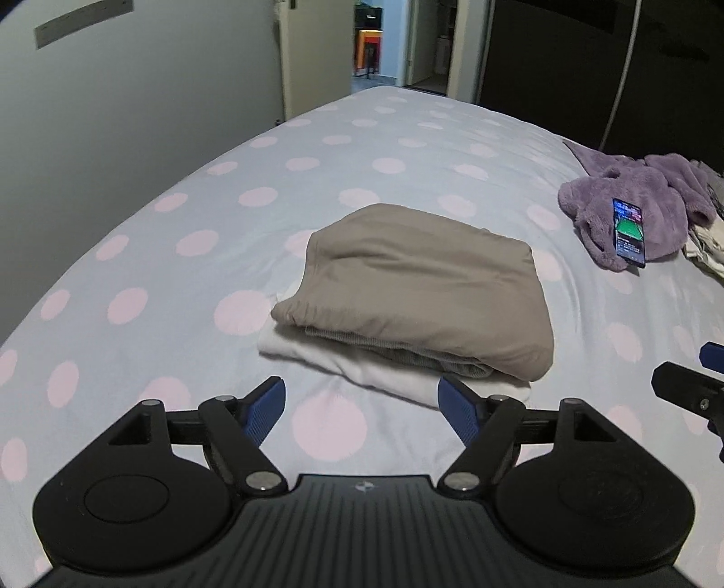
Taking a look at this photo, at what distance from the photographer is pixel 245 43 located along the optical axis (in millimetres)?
1203

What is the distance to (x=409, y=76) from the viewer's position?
3.00 meters

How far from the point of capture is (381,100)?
98.9 cm

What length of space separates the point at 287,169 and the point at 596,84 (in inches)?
76.87

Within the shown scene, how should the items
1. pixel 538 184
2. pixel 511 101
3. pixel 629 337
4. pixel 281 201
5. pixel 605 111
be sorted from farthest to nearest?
1. pixel 511 101
2. pixel 605 111
3. pixel 538 184
4. pixel 281 201
5. pixel 629 337

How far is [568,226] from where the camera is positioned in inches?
22.28

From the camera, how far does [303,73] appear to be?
5.162ft

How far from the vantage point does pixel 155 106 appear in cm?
101.1

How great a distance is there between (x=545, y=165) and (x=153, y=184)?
1.46 metres

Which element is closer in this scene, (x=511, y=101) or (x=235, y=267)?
(x=235, y=267)

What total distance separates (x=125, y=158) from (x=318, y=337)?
1281 mm

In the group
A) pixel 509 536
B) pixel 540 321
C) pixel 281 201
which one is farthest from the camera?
pixel 281 201

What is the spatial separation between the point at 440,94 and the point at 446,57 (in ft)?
3.09

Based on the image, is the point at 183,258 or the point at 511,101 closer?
the point at 183,258

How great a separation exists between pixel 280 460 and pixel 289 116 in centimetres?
184.9

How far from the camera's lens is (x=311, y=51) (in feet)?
5.00

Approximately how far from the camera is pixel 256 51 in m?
1.28

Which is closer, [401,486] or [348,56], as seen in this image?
[401,486]

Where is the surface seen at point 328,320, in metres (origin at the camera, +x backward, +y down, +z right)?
(-0.301, 0.019, -0.033)

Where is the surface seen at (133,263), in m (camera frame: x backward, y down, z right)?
(-0.434, -0.056, -0.362)

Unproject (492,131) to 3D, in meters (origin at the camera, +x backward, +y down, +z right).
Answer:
(-0.869, -0.506, 0.382)

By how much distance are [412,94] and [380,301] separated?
109.5 cm

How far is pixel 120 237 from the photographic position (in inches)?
18.83
